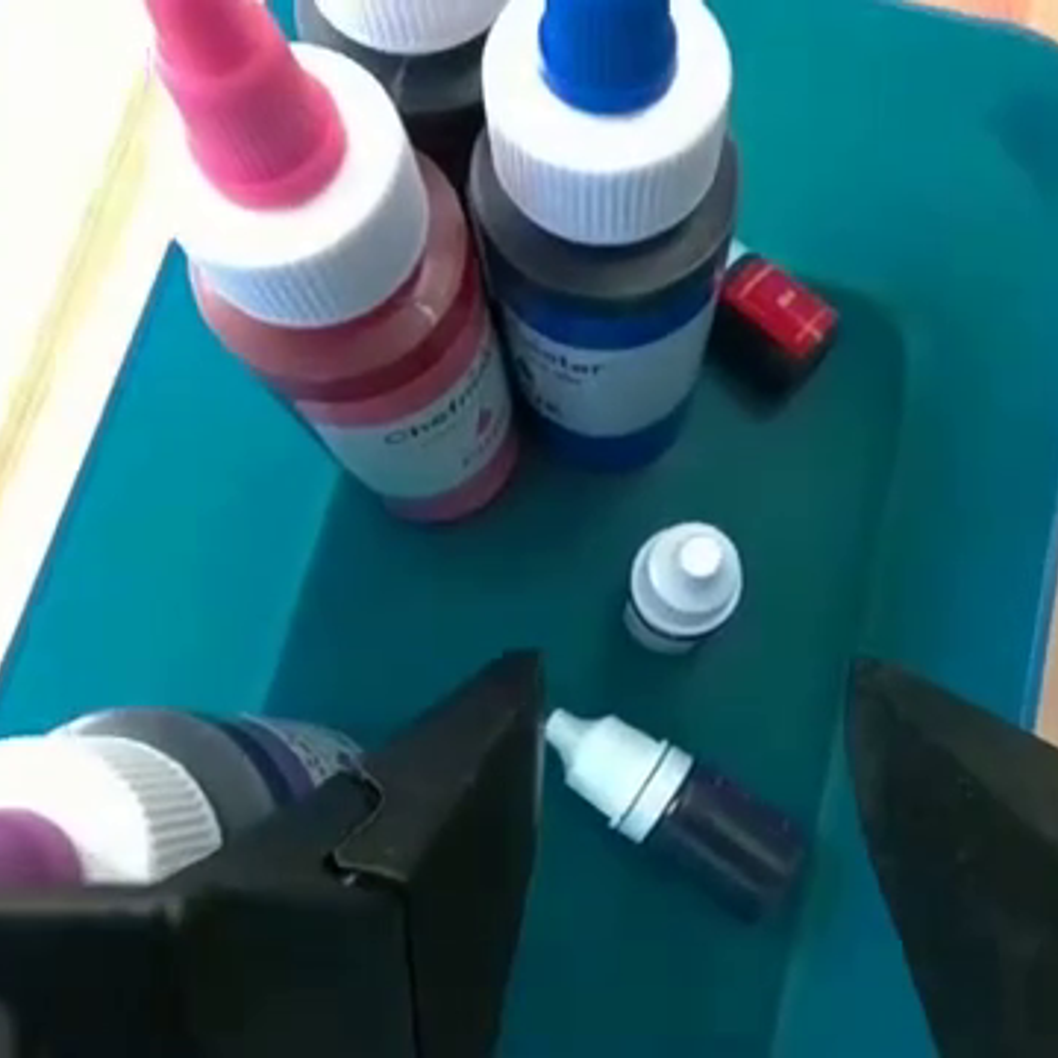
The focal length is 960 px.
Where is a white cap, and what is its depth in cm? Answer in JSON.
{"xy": [603, 174], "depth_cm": 10.1}
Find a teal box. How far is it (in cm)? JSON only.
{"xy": [239, 592], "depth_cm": 17.7}
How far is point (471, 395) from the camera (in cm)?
13.8
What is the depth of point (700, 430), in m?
0.19
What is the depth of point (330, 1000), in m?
0.04
